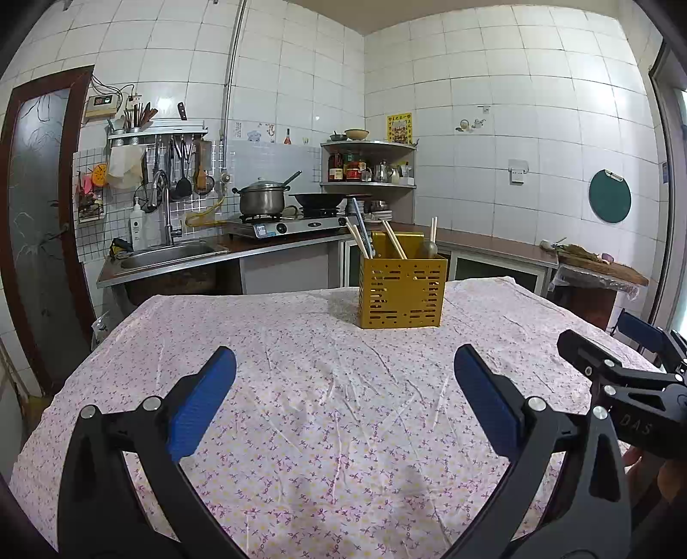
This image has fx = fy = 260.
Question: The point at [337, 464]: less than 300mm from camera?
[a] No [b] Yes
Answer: [b]

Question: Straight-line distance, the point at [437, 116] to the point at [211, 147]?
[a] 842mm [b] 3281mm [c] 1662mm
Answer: [c]

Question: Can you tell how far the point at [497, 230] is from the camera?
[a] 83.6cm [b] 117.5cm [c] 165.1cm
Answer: [c]

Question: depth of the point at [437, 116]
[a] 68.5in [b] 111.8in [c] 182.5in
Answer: [a]

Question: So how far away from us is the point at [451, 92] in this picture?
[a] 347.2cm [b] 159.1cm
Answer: [b]

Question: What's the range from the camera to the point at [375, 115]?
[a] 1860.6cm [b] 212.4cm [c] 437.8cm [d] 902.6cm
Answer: [b]

